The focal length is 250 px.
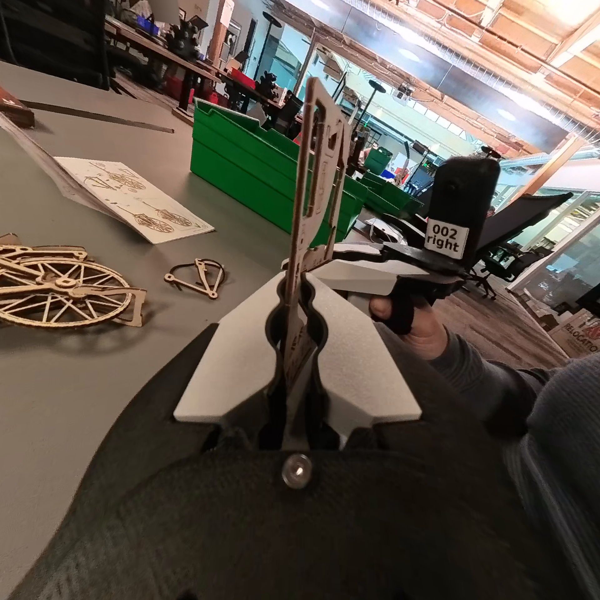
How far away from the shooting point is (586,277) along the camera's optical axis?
164.91 inches

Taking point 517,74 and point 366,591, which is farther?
point 517,74

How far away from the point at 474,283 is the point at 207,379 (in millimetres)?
5170

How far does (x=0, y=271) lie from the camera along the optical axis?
144 mm

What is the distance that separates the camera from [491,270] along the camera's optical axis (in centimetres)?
413.2

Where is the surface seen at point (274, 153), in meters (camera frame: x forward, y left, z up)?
(0.362, 0.037, 0.211)

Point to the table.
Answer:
[81,373]

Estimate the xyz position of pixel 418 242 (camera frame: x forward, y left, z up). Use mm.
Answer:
(890, -418, 203)

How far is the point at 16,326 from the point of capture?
0.457ft

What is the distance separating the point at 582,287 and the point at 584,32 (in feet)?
11.517

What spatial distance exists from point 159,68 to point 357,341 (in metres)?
6.110

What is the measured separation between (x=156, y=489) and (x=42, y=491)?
0.334ft

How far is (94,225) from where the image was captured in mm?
226

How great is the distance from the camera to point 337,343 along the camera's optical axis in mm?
86

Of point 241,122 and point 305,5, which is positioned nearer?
point 241,122

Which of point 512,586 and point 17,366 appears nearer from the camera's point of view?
point 512,586

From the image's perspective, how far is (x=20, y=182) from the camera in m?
0.222

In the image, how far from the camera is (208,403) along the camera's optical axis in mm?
67
